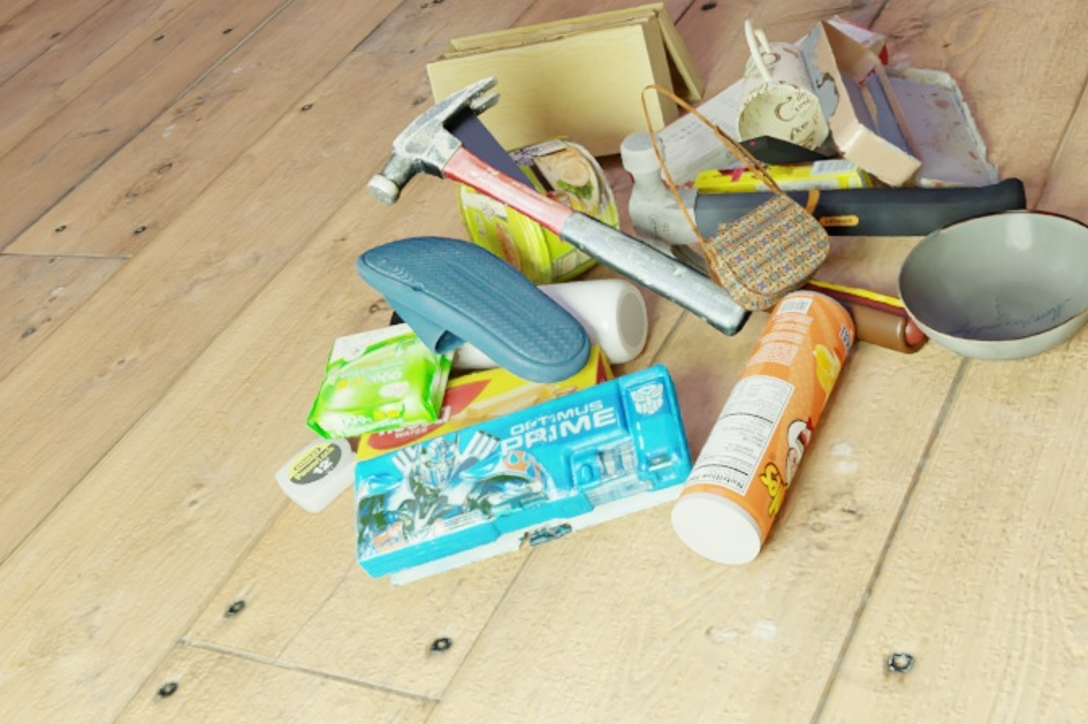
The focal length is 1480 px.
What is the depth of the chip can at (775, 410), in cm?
103.5
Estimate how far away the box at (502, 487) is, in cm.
106.2
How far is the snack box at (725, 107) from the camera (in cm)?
142.3
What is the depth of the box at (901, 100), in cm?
127.7
